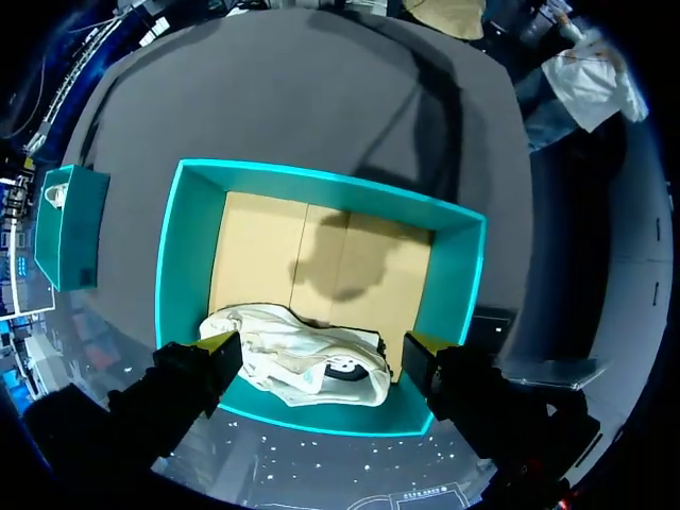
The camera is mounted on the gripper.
Which lies at the greater depth: the spot at pixel (183, 94) or the spot at pixel (189, 332)? Reply in plain English.
That would be the spot at pixel (183, 94).
